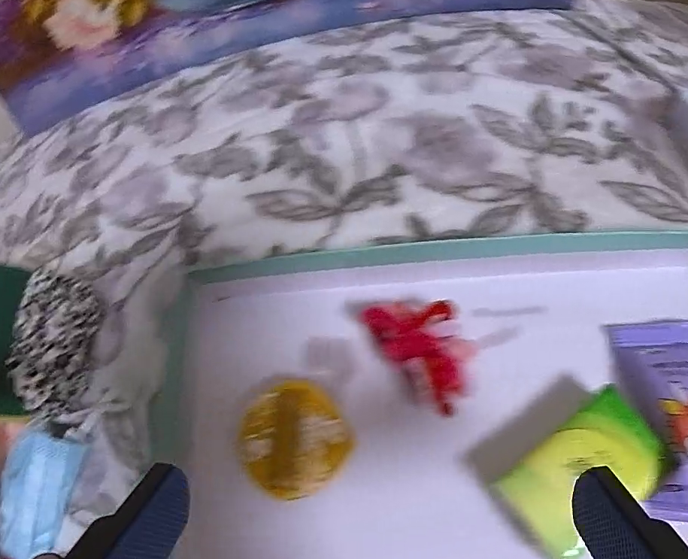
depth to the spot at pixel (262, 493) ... 20 cm
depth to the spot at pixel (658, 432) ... 15 cm
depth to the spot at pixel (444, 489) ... 18 cm
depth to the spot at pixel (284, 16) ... 36 cm
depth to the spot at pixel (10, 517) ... 19 cm
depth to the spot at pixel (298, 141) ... 30 cm
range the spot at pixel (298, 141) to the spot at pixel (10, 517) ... 30 cm
